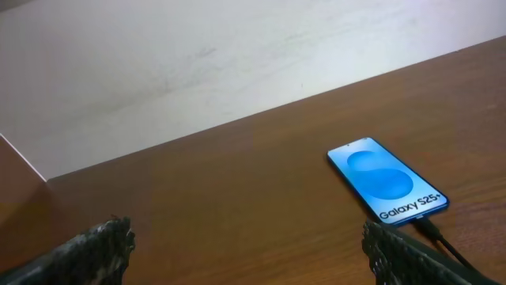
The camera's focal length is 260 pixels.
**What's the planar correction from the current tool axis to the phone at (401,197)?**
right: 16.9 centimeters and down: 11.2 centimeters

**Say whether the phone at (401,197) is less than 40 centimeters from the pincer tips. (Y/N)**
Y

